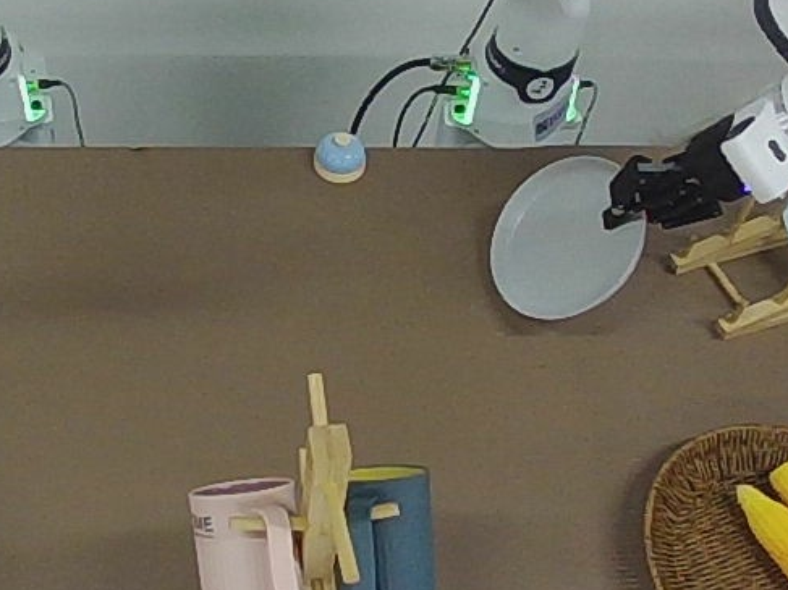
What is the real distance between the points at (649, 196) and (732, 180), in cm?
9.2
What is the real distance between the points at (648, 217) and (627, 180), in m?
0.066
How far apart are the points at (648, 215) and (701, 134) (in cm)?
11.0
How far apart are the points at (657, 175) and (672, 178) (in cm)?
1.4
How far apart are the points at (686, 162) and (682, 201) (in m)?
0.060
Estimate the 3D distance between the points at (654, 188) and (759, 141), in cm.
13.4
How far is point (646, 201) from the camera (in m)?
1.000
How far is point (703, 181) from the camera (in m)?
0.937
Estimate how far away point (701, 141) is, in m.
0.936
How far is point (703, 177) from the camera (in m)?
0.935
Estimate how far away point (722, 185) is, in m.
0.930
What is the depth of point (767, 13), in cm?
84.3
